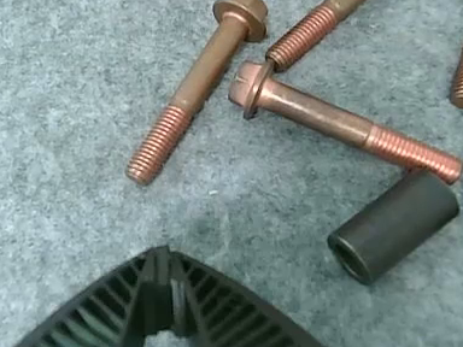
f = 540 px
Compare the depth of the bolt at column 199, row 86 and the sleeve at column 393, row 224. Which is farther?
bolt

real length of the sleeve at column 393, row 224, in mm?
37

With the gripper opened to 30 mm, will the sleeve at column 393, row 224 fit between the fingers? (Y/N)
Y

